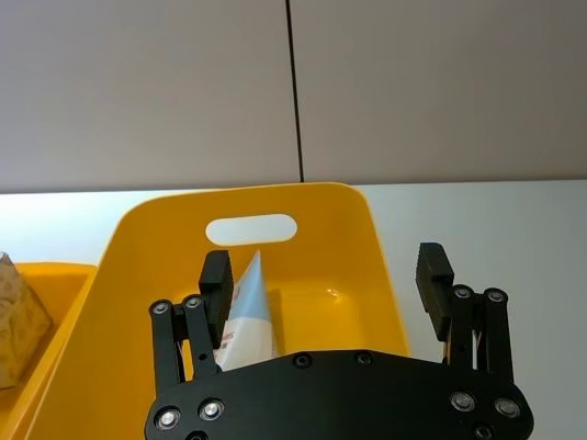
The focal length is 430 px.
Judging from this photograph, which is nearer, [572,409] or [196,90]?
[572,409]

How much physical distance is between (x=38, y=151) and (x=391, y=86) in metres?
0.458

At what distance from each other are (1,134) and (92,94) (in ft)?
0.480

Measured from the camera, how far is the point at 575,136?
1.704 feet

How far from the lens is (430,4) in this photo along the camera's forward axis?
1.407 ft

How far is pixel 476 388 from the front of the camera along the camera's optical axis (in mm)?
106

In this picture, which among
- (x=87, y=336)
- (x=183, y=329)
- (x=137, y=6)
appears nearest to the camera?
(x=183, y=329)

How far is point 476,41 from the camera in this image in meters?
0.449

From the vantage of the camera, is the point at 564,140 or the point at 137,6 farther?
the point at 564,140

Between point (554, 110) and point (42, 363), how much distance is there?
57.6 centimetres

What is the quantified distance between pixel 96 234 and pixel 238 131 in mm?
215

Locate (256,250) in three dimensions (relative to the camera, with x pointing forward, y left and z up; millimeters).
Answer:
(414, 35, -29)

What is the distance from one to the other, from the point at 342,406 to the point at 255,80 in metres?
0.444

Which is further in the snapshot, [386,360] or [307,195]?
[307,195]

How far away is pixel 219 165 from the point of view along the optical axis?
1.890ft

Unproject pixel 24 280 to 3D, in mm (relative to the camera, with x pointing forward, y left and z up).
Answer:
(373, 229, -52)

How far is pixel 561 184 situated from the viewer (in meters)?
0.553

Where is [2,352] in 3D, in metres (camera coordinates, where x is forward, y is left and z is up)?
(0.348, 0.231, -0.106)

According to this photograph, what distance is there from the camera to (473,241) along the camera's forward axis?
1.599ft

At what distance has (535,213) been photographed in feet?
1.692

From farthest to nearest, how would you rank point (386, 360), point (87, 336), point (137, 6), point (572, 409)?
point (137, 6), point (572, 409), point (87, 336), point (386, 360)

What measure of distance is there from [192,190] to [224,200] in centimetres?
24.2

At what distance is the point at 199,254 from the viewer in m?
0.409
